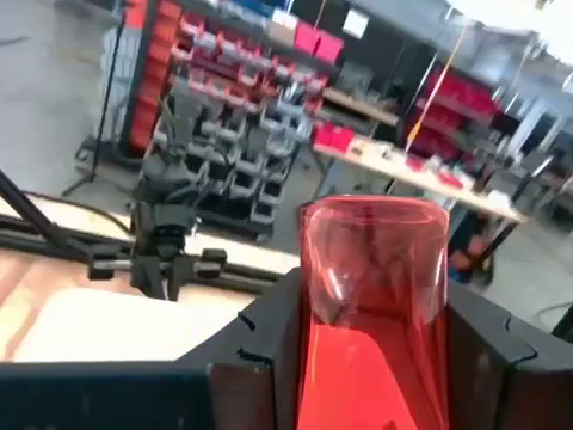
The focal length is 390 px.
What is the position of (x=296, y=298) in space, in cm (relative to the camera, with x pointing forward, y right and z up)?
(8.4, 0.2, -1.8)

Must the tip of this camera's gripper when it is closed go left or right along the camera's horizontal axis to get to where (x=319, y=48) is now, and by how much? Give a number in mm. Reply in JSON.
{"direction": "right", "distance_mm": 159}

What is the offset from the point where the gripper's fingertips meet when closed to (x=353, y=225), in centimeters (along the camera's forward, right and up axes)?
(-2.2, -0.5, 1.7)

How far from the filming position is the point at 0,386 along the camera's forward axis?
0.123ft

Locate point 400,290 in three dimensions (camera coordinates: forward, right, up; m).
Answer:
(0.082, 0.025, -0.017)

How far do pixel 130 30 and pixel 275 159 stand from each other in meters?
1.110

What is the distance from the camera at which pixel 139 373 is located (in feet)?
0.118

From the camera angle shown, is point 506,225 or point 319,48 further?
point 506,225

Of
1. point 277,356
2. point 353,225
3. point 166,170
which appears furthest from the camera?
point 166,170

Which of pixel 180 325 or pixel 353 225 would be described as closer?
pixel 353 225

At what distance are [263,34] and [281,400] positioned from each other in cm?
217.7

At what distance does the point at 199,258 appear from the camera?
1.923 ft

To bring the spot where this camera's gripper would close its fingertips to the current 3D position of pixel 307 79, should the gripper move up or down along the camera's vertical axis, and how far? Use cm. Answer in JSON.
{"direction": "up", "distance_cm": 76.7}

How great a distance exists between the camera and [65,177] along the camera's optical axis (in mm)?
2424

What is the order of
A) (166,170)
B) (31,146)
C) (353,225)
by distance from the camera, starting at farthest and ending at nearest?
(31,146)
(166,170)
(353,225)

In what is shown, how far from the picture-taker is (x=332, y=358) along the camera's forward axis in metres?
0.083

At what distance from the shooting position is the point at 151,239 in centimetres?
53.5

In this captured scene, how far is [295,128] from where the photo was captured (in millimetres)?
2234

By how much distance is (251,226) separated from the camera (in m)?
2.538

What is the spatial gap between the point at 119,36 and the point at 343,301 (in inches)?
105.96

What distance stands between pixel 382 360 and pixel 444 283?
2.1 cm

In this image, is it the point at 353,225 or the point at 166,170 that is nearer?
the point at 353,225

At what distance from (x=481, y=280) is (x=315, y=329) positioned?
3.389 meters

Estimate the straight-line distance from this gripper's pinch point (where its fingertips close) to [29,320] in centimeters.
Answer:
64.2

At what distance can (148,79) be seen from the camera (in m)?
2.414

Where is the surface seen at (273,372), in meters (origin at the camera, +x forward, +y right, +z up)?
(0.062, -0.002, -0.025)

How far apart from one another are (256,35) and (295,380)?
7.168 feet
